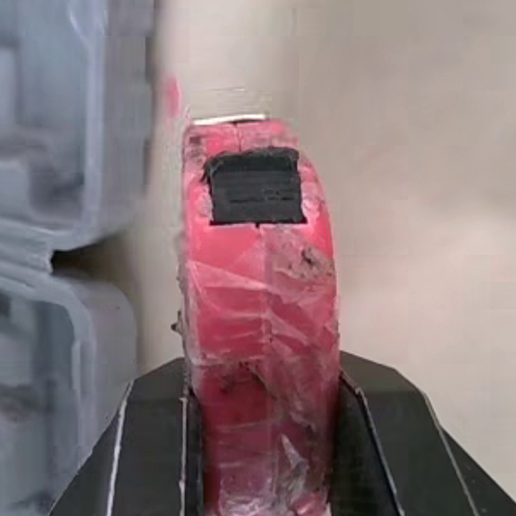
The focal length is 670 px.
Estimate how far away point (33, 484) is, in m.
0.214
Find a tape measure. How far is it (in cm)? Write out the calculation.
Pixel: (262, 318)
Edge pixels: (181, 329), (337, 324)
Size in pixels = √((337 − 181)² + (329 − 324)²) = 156 px
Real size ≈ 1.8 cm
Depth = focal length × real size / size in pixels = 670 × 1.8 / 156 = 7.7 cm
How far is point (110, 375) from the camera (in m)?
0.170
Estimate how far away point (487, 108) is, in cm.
11.7
